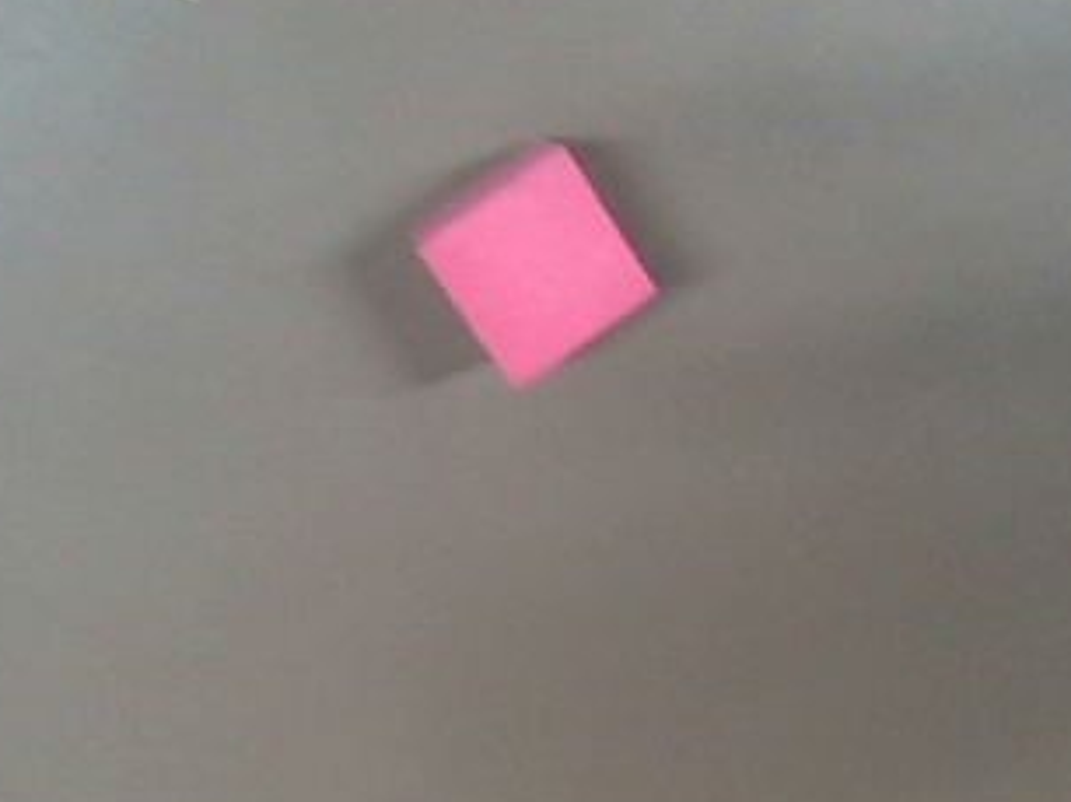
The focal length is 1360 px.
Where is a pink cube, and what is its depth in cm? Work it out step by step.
Pixel: (530, 253)
Edge pixels: (480, 183), (590, 341)
Size in the image = √((590 − 480)² + (341 − 183)²) = 193 px
Physical size ≈ 6.4 cm
Depth = focal length × physical size ÷ size in the image = 1360 × 6.4 ÷ 193 = 45.1 cm
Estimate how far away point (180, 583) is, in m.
0.526
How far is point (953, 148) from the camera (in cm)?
52.2
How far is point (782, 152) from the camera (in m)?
0.512
